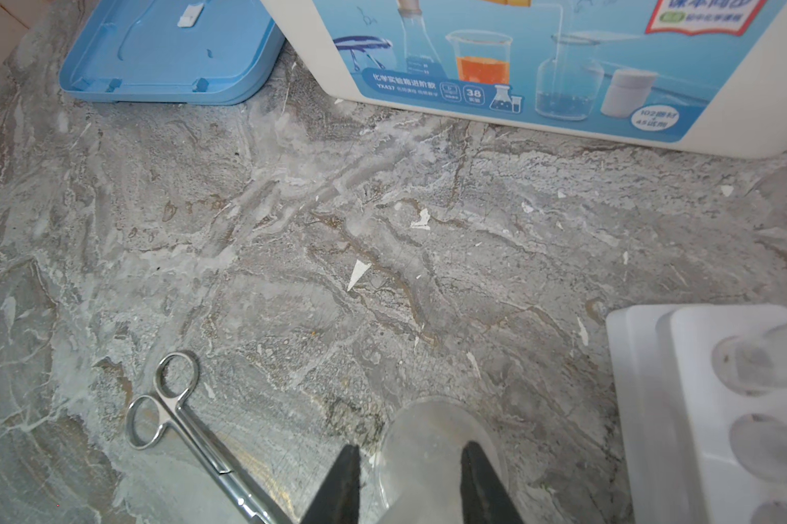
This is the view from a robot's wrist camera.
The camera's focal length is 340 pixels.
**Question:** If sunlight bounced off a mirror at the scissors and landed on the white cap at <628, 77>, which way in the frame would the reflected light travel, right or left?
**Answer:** right

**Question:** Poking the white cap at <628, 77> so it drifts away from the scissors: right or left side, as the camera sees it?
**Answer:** left

